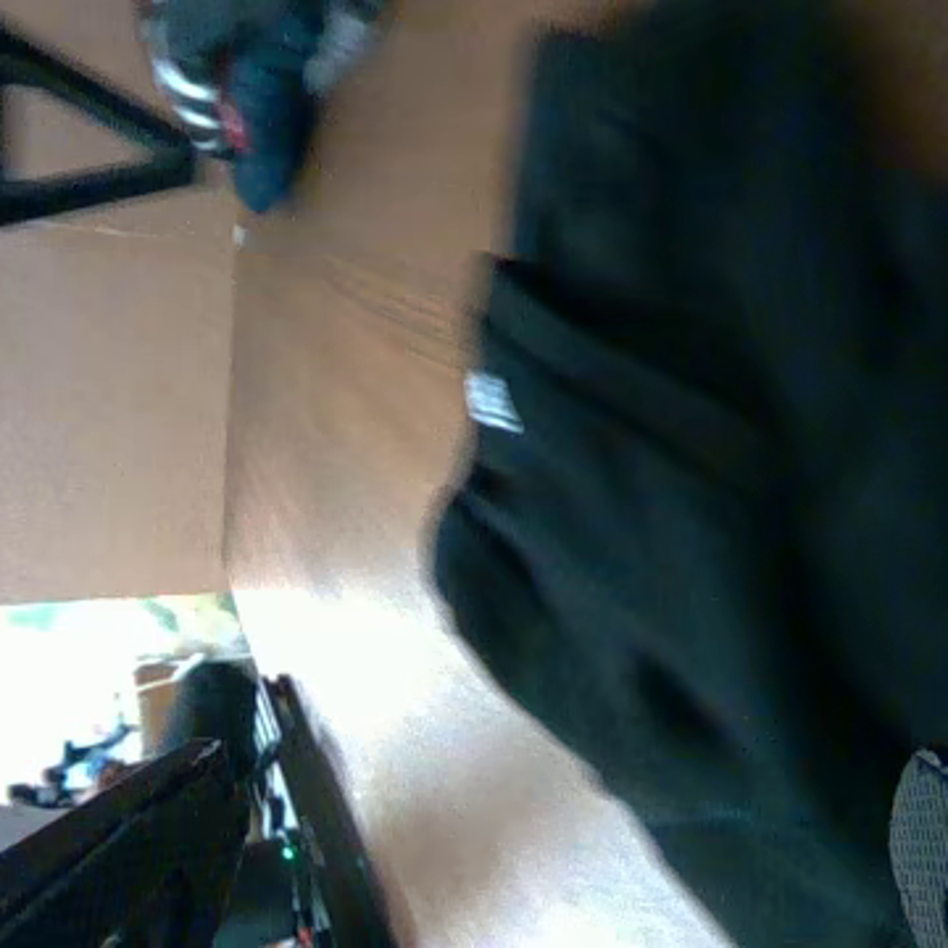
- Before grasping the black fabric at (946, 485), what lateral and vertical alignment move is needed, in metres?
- Right: 0.066 meters and up: 0.007 meters.
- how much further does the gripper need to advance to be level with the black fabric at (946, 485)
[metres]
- 0.062 meters.
